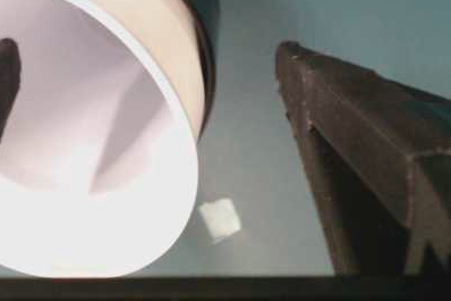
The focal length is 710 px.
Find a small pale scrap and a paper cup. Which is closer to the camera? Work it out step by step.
Small pale scrap: pixel (220, 215), depth ≈ 26.1 cm
Paper cup: pixel (109, 10), depth ≈ 13.2 cm
Compare the depths: 13.2 < 26.1
Closer: paper cup
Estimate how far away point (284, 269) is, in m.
0.27
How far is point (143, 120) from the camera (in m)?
0.20
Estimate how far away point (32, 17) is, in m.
0.20
